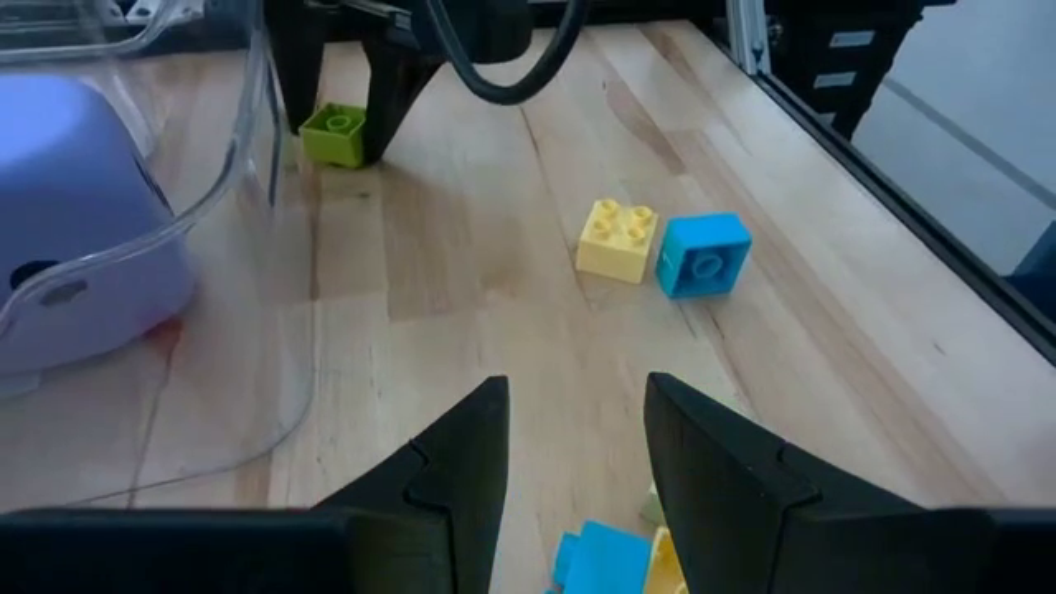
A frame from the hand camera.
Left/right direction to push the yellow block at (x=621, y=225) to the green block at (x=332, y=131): left.
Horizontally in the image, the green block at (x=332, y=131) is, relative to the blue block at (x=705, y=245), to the left.
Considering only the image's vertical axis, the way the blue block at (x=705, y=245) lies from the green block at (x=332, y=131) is down.
